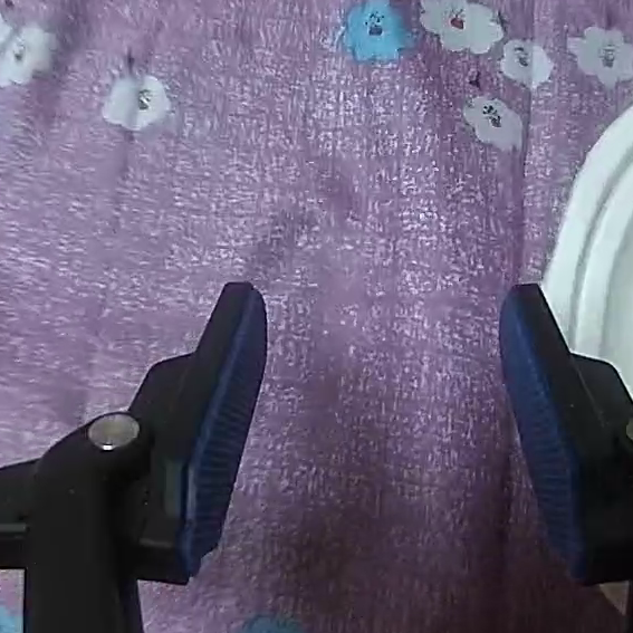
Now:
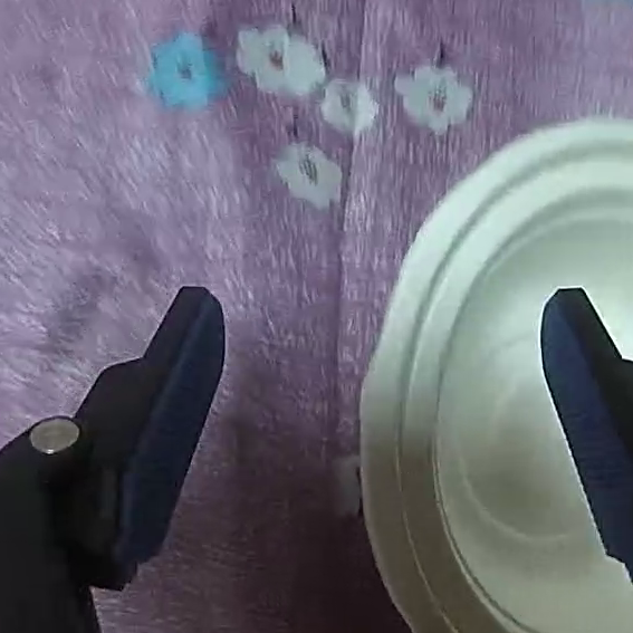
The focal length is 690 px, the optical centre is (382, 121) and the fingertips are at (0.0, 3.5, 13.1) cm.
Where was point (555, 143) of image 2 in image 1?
out of view
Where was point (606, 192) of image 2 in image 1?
out of view
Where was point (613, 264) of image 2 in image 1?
out of view
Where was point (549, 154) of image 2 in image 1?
out of view
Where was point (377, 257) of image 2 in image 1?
[556, 199]
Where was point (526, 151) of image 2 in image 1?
out of view
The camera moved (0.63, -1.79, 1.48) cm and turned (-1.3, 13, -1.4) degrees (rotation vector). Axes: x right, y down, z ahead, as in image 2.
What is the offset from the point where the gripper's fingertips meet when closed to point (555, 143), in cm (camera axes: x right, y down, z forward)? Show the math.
In image 1: out of view, so can't triangulate
Depth by eye: about 15.4 cm
Right of the camera = (x - centre x) * depth / focal length = (555 - 382) * 15.4 / 690 = 3.9 cm
Down from the camera = (y - centre y) * depth / focal length = (143 - 121) * 15.4 / 690 = 0.5 cm
Offset = (right, down, depth) - fingertips = (3.9, 0.5, 15.4) - (0.0, 3.5, 13.1) = (3.9, -3.0, 2.3) cm
Between the fingers? no
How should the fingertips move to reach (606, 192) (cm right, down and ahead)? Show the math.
In image 1: out of view, so can't triangulate
Depth by eye: about 15.8 cm
Right of the camera: about 5.4 cm
Down from the camera: about 1.7 cm
Offset = (right, down, depth) - fingertips = (5.4, 1.7, 15.8) - (0.0, 3.5, 13.1) = (5.4, -1.8, 2.7) cm
Between the fingers? no
